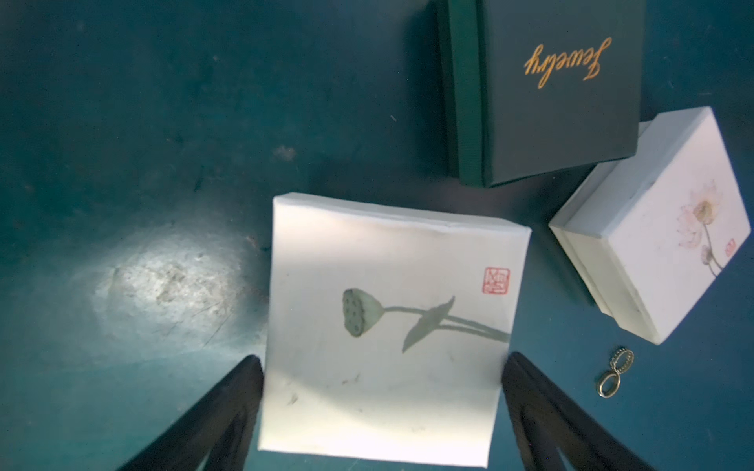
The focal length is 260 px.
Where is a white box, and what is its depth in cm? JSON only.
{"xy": [650, 228], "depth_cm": 13.8}
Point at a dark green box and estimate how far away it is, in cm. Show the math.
Pixel: (543, 102)
Opposite edges: (444, 93), (639, 93)
Size in pixels = 639 - 444 = 195 px
Real size ≈ 9.0 cm
Depth = focal length * real size / size in pixels = 260 * 9.0 / 195 = 12.0 cm
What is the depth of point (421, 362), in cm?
9.6
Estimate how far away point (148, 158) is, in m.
0.10
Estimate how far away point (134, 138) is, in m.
0.10
